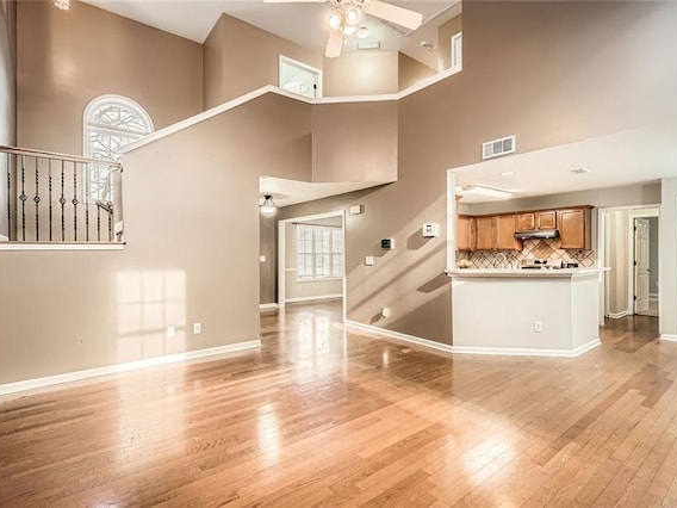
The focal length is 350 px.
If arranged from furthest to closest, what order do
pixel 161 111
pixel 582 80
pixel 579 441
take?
pixel 161 111, pixel 582 80, pixel 579 441

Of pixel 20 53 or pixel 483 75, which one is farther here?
pixel 20 53

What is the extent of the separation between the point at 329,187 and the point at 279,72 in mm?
3011

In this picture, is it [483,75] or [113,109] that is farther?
[113,109]

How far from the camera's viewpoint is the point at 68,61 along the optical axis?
572cm

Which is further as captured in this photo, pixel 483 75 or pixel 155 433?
pixel 483 75

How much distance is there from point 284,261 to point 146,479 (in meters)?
6.87

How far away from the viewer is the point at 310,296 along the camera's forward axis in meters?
9.72

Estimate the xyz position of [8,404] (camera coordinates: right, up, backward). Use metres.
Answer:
(-2.87, -1.32, -3.16)

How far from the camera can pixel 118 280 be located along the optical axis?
3973mm

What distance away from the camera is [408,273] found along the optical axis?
5231mm

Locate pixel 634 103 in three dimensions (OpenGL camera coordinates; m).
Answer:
(2.58, 1.31, -2.98)

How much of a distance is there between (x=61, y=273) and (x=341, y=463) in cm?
340

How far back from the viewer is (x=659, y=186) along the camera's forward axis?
5.29m

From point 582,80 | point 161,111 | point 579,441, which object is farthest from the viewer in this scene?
point 161,111

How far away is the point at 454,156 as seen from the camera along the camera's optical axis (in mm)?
4556

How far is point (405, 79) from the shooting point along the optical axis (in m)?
7.15

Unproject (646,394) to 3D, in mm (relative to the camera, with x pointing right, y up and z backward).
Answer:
(2824, -1283, -3131)

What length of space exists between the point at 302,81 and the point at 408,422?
7256 millimetres

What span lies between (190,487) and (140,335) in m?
2.57

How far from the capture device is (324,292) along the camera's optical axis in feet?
32.9

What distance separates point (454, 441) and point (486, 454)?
227mm

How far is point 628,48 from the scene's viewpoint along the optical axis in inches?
119
